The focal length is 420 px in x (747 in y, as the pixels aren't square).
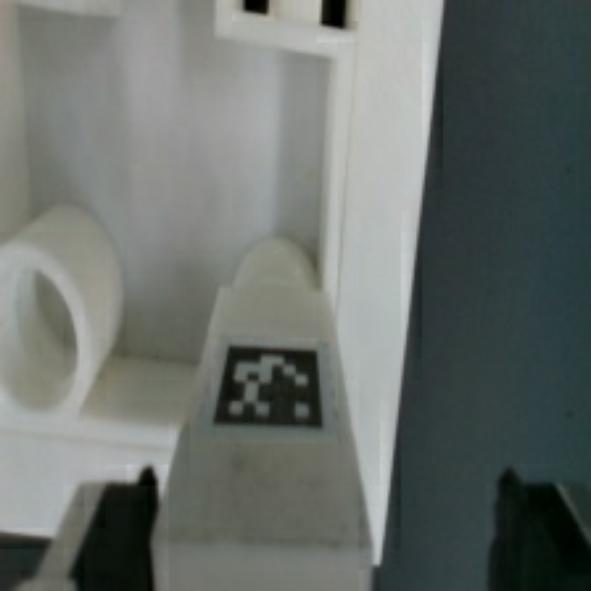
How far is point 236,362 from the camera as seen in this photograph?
91 millimetres

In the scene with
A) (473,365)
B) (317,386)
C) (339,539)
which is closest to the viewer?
(339,539)

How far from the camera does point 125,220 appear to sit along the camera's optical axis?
0.14 m

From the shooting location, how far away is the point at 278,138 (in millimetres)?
137

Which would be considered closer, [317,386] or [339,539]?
[339,539]

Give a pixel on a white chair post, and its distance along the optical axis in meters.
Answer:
[265,397], 0.084 meters

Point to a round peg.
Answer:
(67, 304)

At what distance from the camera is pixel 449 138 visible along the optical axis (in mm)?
140

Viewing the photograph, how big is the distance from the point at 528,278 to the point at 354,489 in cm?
11.0

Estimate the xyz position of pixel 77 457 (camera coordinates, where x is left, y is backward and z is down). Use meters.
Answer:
(0.066, -0.125, 0.028)

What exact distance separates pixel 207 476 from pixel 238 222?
0.08 m

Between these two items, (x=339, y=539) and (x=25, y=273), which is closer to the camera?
(x=339, y=539)

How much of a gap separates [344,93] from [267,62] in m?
0.03

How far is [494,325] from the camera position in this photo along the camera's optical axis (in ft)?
0.50

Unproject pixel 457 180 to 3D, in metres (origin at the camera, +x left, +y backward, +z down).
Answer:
(-0.054, -0.143, -0.021)

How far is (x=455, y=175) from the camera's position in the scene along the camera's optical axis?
14.3 centimetres

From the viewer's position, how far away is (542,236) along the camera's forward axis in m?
0.15

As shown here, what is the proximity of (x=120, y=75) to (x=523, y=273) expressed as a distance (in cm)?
14.2

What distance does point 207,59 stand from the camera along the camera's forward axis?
5.22 inches
